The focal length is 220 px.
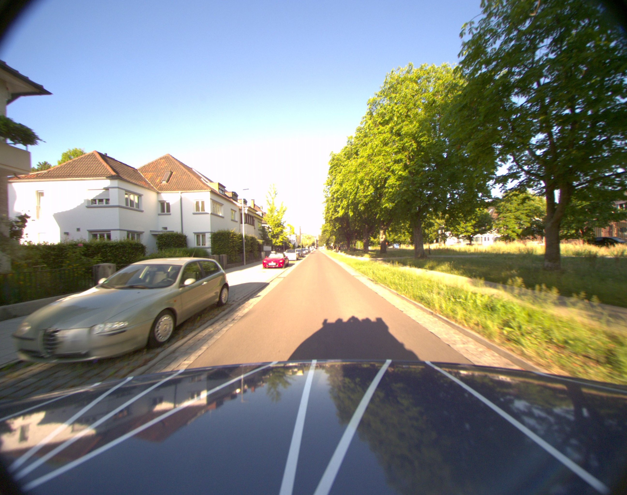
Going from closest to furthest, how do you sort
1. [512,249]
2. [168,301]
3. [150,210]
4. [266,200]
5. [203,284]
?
[168,301], [203,284], [150,210], [512,249], [266,200]

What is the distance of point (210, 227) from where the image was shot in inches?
792

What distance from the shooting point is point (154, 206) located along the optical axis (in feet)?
64.9

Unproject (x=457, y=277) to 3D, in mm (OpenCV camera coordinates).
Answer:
(6229, 1209, 9626)

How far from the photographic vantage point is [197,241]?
67.8 ft

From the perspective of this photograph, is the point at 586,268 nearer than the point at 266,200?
Yes

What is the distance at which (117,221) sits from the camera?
16071 mm

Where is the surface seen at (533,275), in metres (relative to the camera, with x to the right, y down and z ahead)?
(7.87, 0.91, 7.91)

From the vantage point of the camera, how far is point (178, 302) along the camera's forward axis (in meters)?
4.12

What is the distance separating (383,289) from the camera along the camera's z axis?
8377mm

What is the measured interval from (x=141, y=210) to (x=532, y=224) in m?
50.4

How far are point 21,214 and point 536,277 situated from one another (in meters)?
17.7

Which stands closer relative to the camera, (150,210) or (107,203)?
(107,203)

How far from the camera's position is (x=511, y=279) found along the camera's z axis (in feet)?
26.0

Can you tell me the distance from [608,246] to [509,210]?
2077 cm

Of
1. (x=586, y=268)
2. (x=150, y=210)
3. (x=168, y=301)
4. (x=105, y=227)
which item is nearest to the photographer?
(x=168, y=301)

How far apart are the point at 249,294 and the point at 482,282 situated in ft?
28.8

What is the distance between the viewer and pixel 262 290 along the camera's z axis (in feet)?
30.5

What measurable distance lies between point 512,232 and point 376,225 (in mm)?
22704

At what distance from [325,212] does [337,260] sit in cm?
1561

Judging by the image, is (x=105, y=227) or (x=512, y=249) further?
(x=512, y=249)

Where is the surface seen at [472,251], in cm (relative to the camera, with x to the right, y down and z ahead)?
(1715, 11, 2401)

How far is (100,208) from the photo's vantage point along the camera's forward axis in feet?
52.5
